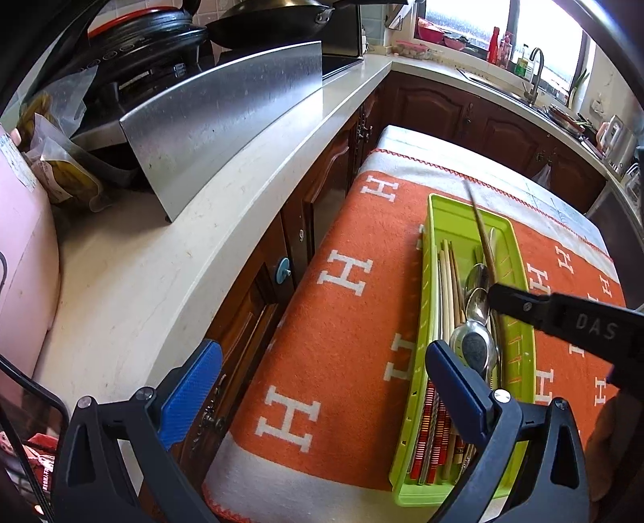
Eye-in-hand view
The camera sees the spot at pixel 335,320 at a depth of 8.7 inches.
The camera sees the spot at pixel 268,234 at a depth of 10.2 inches.
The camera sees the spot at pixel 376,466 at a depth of 5.9 inches.
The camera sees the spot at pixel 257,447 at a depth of 6.2 inches.
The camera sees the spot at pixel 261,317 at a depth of 12.6 inches.
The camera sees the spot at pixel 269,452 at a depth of 6.1 inches.
